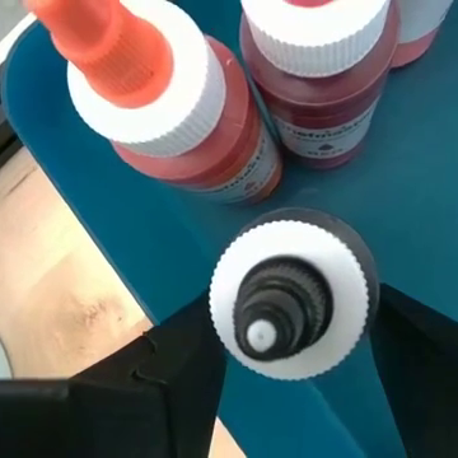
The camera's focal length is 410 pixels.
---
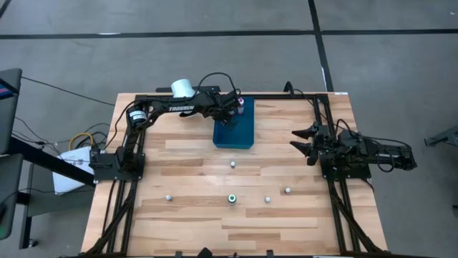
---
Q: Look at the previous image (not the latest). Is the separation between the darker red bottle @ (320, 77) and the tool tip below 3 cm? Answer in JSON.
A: {"answer": false}
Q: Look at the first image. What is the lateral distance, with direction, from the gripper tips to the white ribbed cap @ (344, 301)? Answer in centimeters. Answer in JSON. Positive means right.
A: {"right_cm": 0.3}
